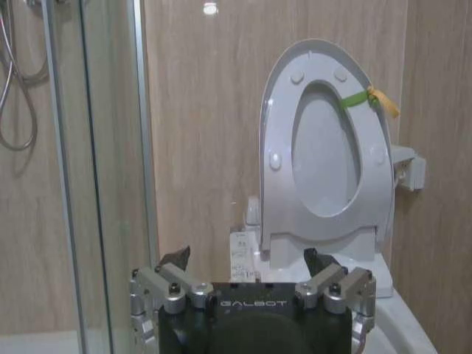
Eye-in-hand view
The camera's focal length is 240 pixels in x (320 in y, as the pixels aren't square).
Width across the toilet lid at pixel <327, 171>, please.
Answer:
About 37.9 cm across.
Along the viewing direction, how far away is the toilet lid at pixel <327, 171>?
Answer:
About 74.8 cm.
